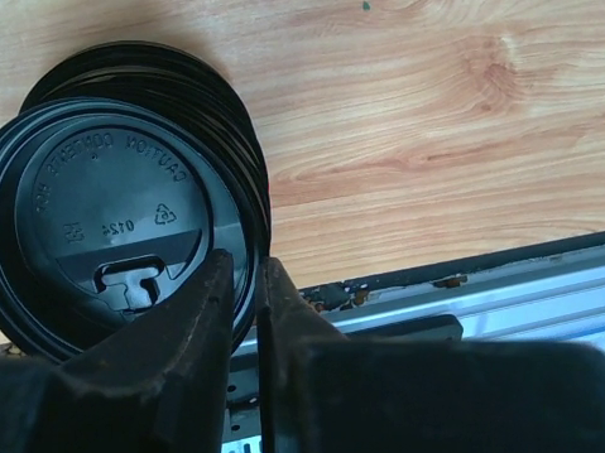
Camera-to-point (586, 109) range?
286 mm

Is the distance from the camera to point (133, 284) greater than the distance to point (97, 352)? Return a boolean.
true

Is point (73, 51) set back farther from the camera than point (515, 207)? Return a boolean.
false

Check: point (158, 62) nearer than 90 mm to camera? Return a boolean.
false

